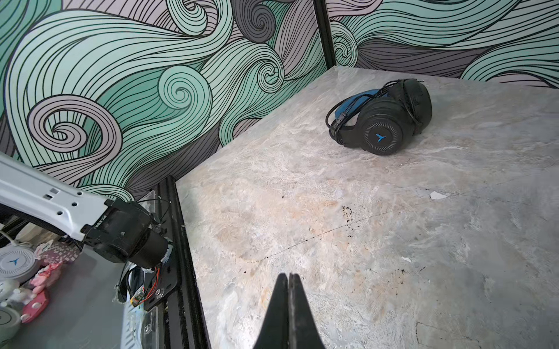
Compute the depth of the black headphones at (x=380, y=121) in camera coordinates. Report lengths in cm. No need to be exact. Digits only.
34
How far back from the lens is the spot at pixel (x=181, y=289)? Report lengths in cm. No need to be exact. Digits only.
37
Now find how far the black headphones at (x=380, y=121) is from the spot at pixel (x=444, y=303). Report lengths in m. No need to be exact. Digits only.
0.25
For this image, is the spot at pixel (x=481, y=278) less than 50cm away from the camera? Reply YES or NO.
YES
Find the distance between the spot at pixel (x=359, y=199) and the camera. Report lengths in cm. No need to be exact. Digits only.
36
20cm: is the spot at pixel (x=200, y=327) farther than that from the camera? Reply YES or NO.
YES
